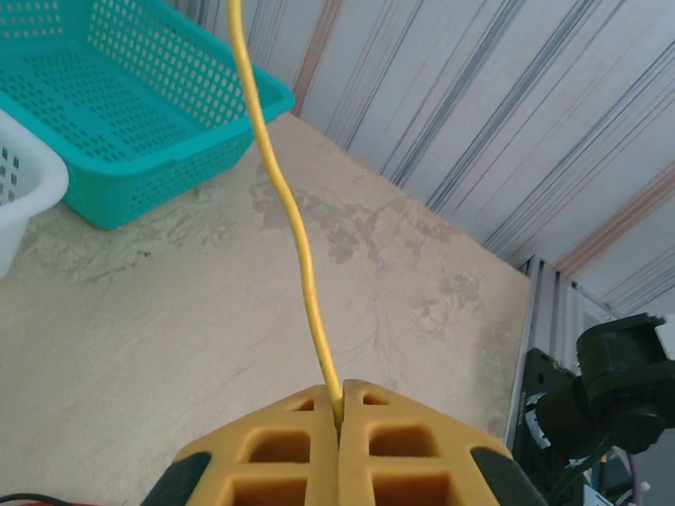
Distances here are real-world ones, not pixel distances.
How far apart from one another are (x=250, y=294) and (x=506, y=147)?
17.22 inches

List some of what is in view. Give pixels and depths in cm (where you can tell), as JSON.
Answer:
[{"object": "thin yellow cable", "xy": [289, 211]}, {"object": "white basket", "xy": [26, 178], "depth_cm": 26.9}]

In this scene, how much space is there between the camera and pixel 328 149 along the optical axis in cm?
62.2

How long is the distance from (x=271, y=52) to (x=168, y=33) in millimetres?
235

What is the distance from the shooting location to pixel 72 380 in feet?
0.92

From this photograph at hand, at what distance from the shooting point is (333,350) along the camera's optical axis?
38.4 centimetres

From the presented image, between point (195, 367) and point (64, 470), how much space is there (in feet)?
0.33

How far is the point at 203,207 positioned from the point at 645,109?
549 mm

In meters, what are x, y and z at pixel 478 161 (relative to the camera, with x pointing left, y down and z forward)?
(-0.222, -0.135, 0.627)

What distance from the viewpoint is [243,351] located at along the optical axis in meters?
0.35

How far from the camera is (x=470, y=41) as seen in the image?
55.4cm

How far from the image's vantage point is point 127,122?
0.47 metres

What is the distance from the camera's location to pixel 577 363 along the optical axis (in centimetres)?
50.5

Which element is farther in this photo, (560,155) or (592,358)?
(560,155)

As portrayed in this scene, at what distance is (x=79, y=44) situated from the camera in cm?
52.9

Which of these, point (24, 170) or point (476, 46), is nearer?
point (24, 170)

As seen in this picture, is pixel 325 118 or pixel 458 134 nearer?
pixel 458 134

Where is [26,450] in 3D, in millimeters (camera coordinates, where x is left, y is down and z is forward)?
(185, 121, 246)
